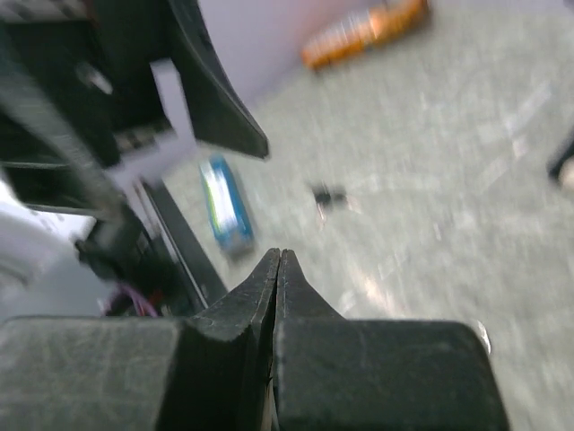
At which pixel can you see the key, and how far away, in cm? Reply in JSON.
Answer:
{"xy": [327, 193], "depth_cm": 53.5}

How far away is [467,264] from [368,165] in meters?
0.214

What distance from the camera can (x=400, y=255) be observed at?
1.414ft

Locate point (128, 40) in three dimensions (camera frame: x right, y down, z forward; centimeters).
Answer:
(-9.5, -10.0, 20.2)

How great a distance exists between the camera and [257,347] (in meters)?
0.043

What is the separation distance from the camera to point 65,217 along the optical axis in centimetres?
44.2

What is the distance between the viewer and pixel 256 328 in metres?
0.071

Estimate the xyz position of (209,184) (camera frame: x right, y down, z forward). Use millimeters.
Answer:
(-144, -50, 606)

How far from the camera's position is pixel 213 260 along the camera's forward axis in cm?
55.1

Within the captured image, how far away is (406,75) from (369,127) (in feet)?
0.456

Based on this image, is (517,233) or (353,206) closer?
(517,233)

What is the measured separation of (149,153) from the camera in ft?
2.470

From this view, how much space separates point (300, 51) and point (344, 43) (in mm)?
150

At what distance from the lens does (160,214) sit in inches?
27.01

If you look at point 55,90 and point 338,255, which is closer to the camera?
point 55,90

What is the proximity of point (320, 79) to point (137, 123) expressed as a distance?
58.4cm

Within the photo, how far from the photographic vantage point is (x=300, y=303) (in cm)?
8.8

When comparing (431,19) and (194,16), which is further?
(431,19)
